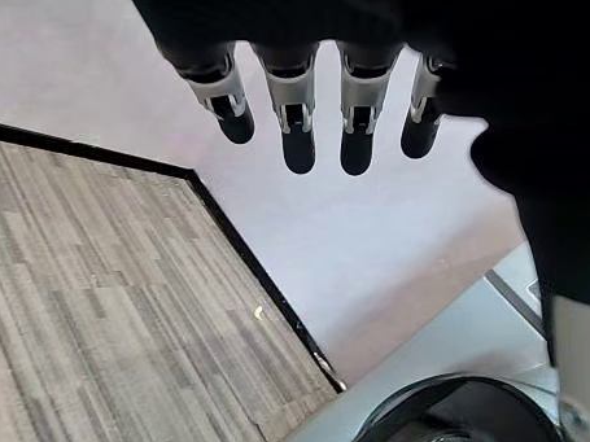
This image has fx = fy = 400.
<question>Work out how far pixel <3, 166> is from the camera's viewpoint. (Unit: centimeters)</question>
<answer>106.2</answer>
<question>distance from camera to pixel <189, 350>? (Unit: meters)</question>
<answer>0.984</answer>
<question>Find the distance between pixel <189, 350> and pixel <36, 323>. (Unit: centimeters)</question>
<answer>31.7</answer>
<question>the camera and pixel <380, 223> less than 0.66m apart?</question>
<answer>No.</answer>
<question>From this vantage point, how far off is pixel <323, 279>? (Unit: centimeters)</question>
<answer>122.8</answer>
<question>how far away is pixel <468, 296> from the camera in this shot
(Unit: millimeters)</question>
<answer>556</answer>
